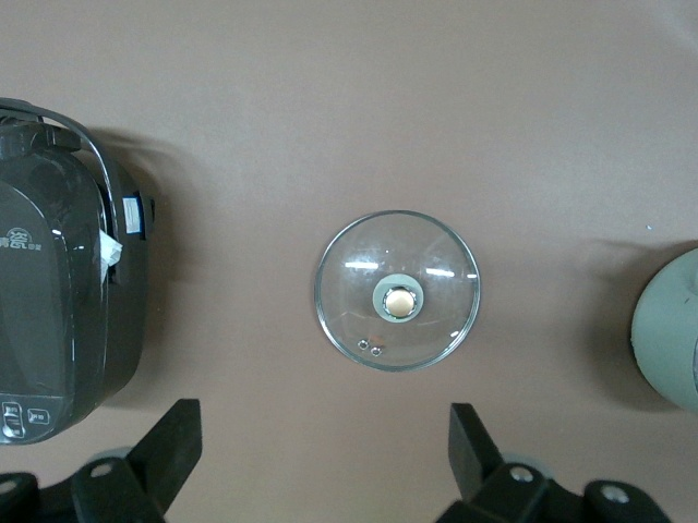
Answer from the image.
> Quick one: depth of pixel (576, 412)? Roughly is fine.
About 25 in from the camera.
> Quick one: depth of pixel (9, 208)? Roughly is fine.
About 16 in from the camera.
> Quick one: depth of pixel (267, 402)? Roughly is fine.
About 26 in from the camera.
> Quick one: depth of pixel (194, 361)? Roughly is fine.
About 25 in from the camera.
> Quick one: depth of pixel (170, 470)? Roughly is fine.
About 5 in from the camera.
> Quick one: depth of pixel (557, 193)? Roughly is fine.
About 24 in from the camera.
